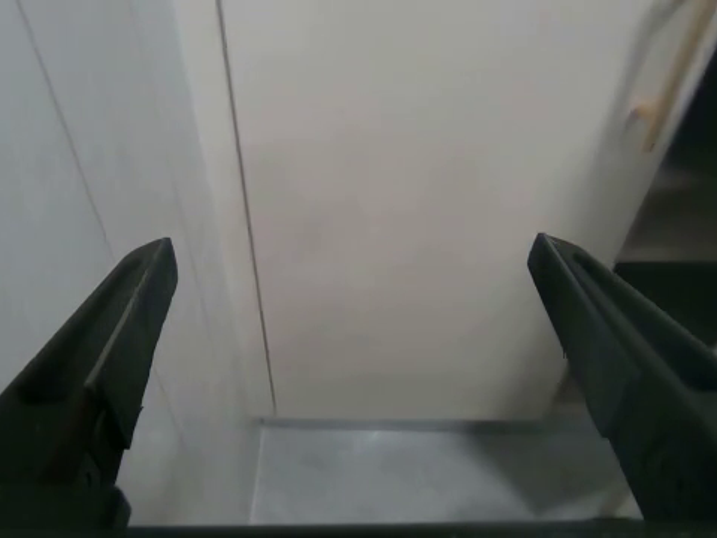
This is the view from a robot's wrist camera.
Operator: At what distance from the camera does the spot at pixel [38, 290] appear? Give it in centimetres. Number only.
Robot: 19.2
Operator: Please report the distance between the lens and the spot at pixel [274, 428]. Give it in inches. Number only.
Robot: 30.8
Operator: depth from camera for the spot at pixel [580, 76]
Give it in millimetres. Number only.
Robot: 474
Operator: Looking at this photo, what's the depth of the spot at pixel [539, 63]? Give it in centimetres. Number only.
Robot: 46.2
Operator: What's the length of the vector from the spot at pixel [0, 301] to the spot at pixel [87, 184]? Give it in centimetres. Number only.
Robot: 8.7
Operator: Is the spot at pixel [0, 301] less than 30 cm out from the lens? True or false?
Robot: true
